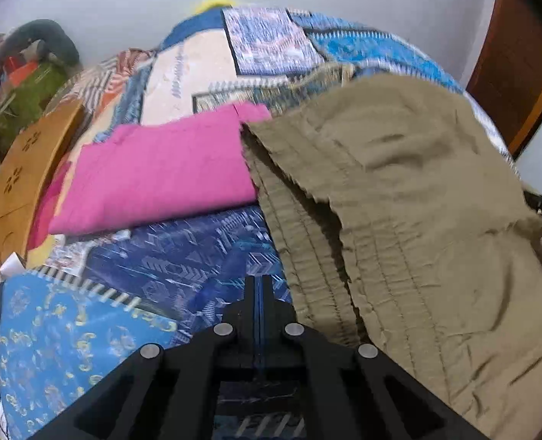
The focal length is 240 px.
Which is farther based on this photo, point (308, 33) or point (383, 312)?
point (308, 33)

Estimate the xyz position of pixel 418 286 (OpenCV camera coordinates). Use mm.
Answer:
(93, 41, 122)

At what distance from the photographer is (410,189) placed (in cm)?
15.0

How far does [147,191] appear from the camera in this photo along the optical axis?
0.185 metres

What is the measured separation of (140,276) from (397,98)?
277 millimetres

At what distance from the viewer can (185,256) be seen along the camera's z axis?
15.2 cm

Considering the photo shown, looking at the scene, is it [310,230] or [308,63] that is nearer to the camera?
[310,230]

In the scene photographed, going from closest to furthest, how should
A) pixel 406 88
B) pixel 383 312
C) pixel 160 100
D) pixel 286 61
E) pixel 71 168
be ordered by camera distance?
pixel 383 312, pixel 406 88, pixel 71 168, pixel 160 100, pixel 286 61

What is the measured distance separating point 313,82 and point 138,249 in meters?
0.287

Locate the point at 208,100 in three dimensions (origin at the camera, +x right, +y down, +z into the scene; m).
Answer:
(-0.093, -0.184, 0.318)

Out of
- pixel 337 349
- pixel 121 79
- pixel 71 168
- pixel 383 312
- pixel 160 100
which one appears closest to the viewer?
pixel 337 349

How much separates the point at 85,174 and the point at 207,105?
7.87 inches

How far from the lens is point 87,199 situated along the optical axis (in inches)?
7.10

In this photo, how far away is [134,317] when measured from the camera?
128 mm

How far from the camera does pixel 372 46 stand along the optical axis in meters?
0.349

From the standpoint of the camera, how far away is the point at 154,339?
124 mm

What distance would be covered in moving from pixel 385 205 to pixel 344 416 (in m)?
0.130

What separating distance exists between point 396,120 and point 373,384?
8.23 inches

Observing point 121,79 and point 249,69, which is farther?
point 121,79

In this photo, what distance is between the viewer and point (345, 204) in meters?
0.139

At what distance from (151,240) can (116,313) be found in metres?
0.060

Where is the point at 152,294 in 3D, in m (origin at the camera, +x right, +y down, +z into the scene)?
(-0.080, 0.051, 0.140)

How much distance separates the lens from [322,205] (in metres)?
0.149
